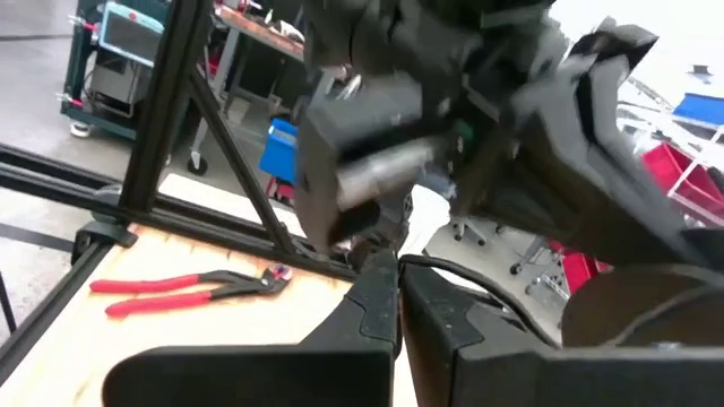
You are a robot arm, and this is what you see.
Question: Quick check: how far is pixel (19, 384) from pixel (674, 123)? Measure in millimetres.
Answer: 3620

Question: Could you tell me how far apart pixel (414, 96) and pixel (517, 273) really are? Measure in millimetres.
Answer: 3715

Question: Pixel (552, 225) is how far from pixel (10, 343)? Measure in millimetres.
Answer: 416

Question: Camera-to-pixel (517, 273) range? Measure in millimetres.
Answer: 3459

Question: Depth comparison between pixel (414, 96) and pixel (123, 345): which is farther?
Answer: pixel (123, 345)

